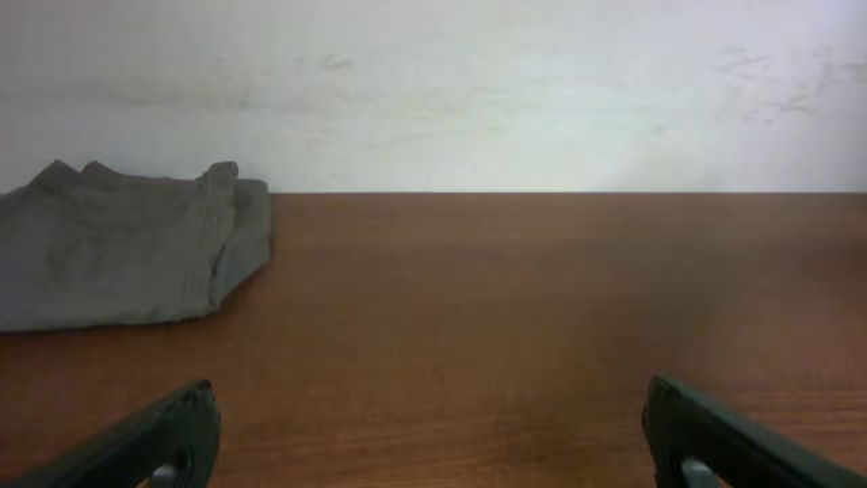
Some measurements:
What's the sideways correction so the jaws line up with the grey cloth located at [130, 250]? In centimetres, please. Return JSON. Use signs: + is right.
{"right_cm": -29.0}

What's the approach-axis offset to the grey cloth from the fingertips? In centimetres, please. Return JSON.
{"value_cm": 30.0}

